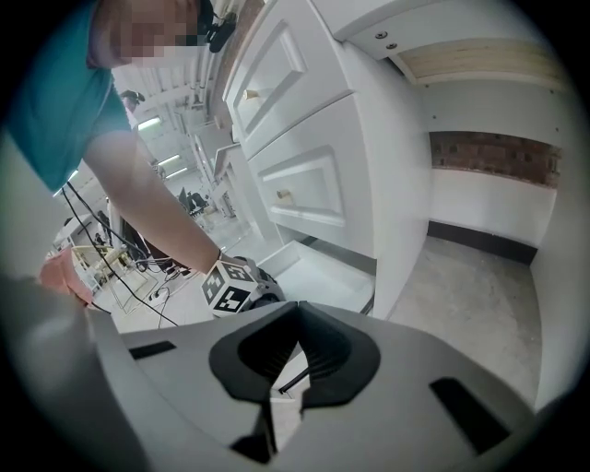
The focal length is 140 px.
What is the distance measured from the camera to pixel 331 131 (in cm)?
15.1

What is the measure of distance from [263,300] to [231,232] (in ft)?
4.754

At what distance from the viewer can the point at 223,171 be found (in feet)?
4.043

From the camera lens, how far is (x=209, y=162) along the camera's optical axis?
1.756 metres

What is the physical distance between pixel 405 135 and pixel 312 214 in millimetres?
248

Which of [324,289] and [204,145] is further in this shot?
[204,145]

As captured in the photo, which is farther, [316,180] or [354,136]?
[316,180]

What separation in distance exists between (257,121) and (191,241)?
290 mm

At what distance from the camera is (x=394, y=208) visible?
0.201 meters

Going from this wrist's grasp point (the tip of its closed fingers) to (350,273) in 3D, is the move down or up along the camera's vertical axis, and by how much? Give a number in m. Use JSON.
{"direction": "down", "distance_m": 0.048}

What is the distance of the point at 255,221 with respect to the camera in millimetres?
1011

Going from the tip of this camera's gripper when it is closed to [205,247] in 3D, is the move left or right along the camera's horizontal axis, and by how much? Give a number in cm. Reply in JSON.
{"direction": "left", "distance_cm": 18.7}

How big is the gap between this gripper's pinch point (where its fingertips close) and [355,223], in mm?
148

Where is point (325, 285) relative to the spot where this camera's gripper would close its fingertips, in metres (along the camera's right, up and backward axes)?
(0.094, -0.107, -0.339)

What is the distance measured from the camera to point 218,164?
1.079m

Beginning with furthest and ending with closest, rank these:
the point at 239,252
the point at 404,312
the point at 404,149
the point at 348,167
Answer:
the point at 239,252, the point at 404,312, the point at 404,149, the point at 348,167

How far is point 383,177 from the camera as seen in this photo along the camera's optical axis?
0.162m

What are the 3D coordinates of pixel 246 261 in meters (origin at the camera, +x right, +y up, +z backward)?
(-0.128, -0.060, -0.326)

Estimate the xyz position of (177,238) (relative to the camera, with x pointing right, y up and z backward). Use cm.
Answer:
(-22.8, -0.3, -21.5)

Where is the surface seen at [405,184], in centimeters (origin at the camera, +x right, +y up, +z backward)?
(20.1, 9.9, -22.2)

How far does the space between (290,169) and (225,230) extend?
1.777 metres

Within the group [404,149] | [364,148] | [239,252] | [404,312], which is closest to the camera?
[364,148]

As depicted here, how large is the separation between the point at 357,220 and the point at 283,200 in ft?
0.567

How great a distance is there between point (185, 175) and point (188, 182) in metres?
0.375

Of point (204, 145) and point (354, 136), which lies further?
point (204, 145)

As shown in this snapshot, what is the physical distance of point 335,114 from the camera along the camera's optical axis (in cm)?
13.4

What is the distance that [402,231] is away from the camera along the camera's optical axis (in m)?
0.258
